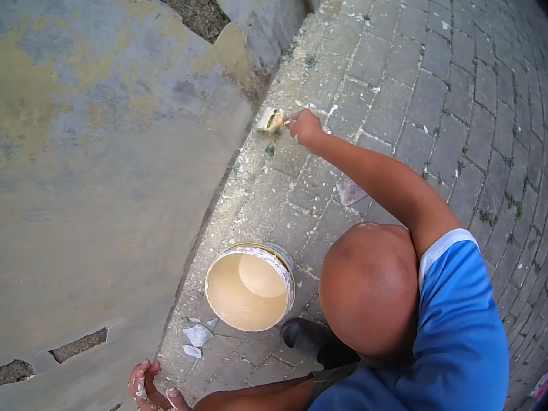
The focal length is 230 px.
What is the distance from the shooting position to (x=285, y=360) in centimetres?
62.8

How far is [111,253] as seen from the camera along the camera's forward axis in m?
0.35

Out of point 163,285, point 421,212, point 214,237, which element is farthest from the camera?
point 214,237

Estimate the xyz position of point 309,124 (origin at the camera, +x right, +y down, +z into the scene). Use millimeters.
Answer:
(72, -160, 433)

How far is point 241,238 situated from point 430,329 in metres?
0.58

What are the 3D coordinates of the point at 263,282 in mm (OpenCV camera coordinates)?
(-28, 232, 664)

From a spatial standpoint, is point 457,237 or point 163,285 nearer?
point 457,237

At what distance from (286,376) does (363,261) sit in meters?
0.69

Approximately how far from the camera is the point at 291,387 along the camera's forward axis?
34.5cm

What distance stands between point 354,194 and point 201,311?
616 millimetres

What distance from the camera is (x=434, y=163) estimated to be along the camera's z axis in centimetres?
50.2

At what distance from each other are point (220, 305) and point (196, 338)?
0.34 metres

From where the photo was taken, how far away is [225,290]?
1.860 feet

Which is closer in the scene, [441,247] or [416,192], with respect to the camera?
[441,247]

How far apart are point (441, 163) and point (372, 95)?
272 mm

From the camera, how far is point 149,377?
0.23 meters

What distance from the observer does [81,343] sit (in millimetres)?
307

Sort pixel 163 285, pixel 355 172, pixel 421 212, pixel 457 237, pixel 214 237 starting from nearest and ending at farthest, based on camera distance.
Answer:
pixel 457 237, pixel 421 212, pixel 355 172, pixel 163 285, pixel 214 237

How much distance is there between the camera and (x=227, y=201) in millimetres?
665

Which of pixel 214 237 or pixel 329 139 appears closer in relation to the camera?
pixel 329 139

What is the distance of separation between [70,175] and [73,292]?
222mm

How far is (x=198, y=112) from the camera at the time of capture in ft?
1.34

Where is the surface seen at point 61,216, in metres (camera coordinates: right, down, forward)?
(-0.302, 0.017, 0.220)
